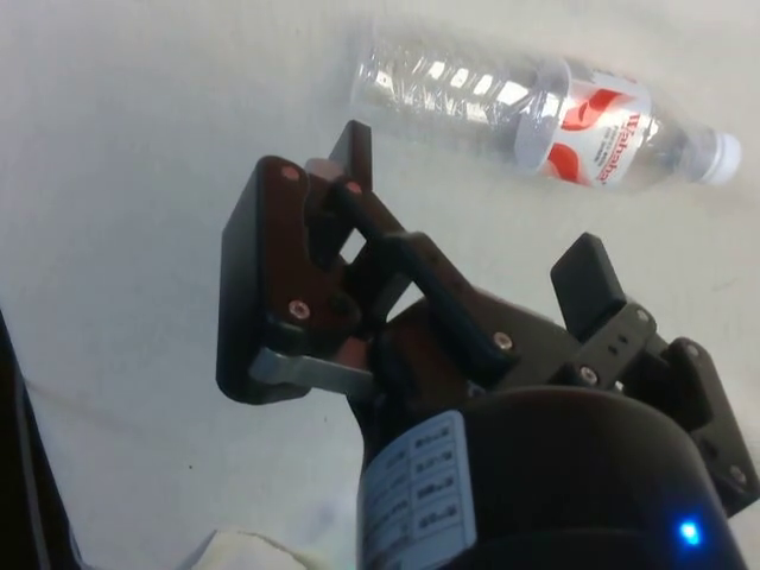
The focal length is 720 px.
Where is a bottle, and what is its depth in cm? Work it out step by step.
Pixel: (552, 115)
Edges: (534, 173), (561, 57)
Span in pixels = √((561 - 534)² + (173 - 57)²) = 119 px
Actual span ≈ 6.5 cm
Distance from the camera = focal length · actual span / span in pixels = 720 · 6.5 / 119 = 39.3 cm
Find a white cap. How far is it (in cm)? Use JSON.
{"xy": [727, 160], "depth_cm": 42.2}
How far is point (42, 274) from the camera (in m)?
0.512
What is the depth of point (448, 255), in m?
0.509
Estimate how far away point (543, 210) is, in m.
0.490
